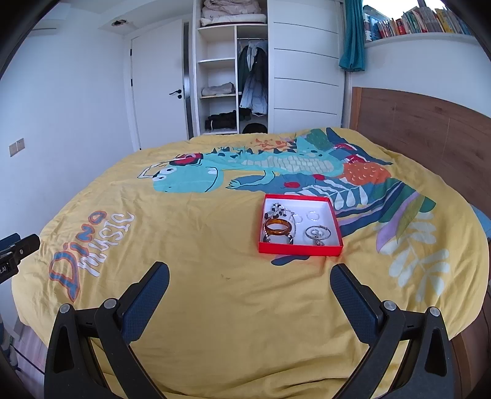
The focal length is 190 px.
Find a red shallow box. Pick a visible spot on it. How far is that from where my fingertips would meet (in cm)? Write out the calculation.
Where the fingertips would meet: pixel (251, 261), depth: about 12.9 cm
Red shallow box: pixel (337, 228), depth: about 46.4 cm
Ahead = object depth - fingertip depth = 46.4 - 12.9 = 33.5 cm
Right of the fingertips: about 23.0 cm
Down from the fingertips: about 1.3 cm
Distance = sqrt(ahead^2 + right^2 + down^2) = sqrt(33.5^2 + 23.0^2 + 1.3^2) = 40.7 cm
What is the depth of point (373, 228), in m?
0.474
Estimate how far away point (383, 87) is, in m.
0.888
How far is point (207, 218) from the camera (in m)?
0.556
